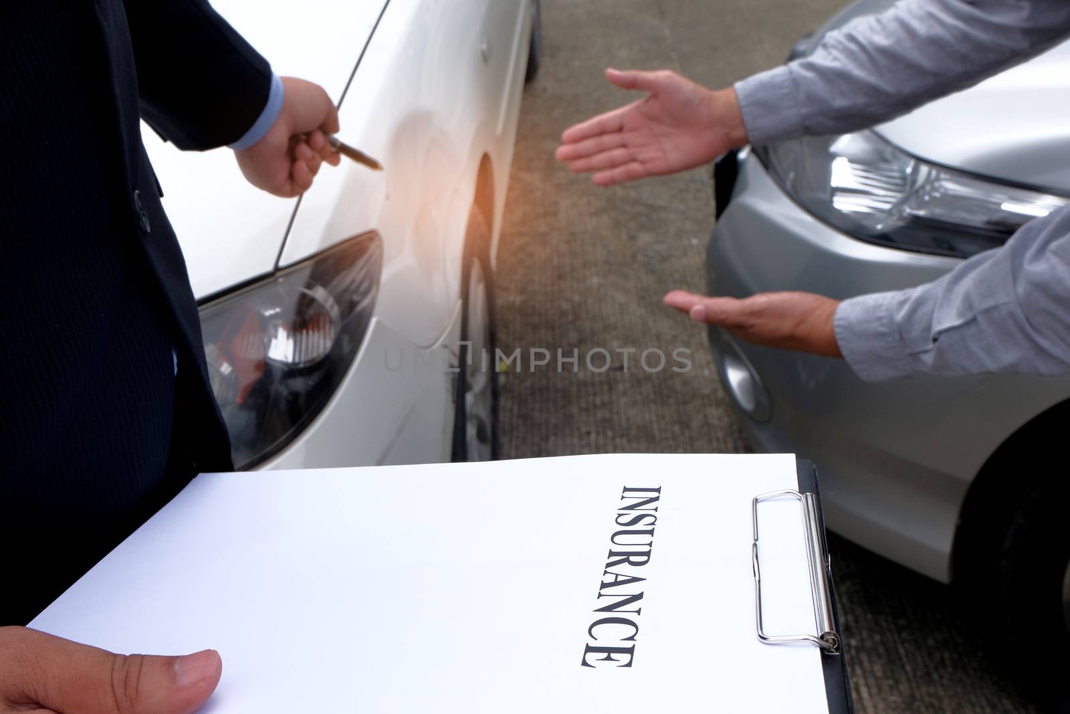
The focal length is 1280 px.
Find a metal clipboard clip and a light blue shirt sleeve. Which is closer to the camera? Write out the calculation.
Metal clipboard clip: pixel (816, 574), depth ≈ 94.7 cm
Light blue shirt sleeve: pixel (263, 116), depth ≈ 141.7 cm
Depths: 94.7 < 141.7
Closer: metal clipboard clip
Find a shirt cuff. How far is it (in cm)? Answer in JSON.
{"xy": [872, 337], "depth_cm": 154.1}
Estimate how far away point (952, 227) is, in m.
1.64
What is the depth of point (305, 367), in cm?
133.6
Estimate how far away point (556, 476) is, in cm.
104.7
